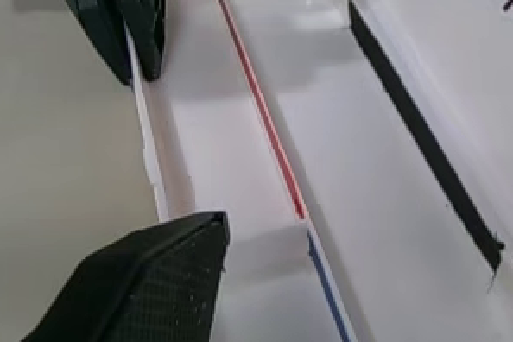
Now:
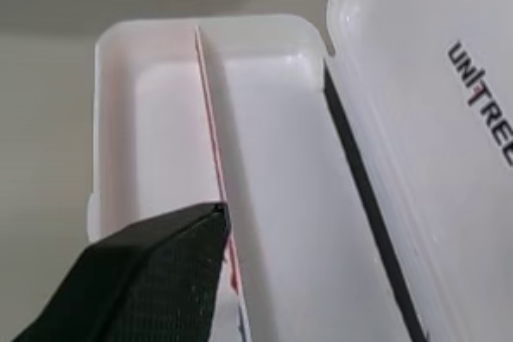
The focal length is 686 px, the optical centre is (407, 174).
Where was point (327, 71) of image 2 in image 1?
[352, 6]
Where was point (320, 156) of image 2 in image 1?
[358, 89]
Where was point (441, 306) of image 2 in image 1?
[503, 207]
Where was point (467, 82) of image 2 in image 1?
out of view
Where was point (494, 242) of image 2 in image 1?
out of view
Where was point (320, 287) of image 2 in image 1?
[380, 209]
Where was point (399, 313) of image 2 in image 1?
[460, 224]
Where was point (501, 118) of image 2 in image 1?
out of view
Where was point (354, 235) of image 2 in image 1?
[404, 158]
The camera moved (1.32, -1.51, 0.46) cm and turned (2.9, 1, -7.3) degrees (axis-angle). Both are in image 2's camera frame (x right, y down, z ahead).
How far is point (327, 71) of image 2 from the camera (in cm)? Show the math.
In image 1: (352, 6)
Lens distortion: small
Without the rotation = (352, 6) rotated by (-2.9, -1, 7.3) degrees = (360, 36)
Disparity in y = 36 − 71 = -35 px
Pixels from centre = 36 − 174 = -138 px
Depth = (focal length × move down − pixels from centre × move ahead) / disparity = (686 × (-1.51) − (-138) × 0.46) / (-35) = (-1035.86 − (-63.48)) / (-35) = -972.38 / (-35) = 27.8 cm
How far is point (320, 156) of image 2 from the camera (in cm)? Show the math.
In image 1: (358, 89)
Lens distortion: small
Without the rotation = (358, 89) rotated by (-2.9, -1, 7.3) degrees = (355, 118)
Disparity in y = 118 − 156 = -38 px
Pixels from centre = 118 − 174 = -56 px
Depth = (focal length × move down − pixels from centre × move ahead) / disparity = (686 × (-1.51) − (-56) × 0.46) / (-38) = (-1035.86 − (-25.76)) / (-38) = -1010.1 / (-38) = 26.6 cm
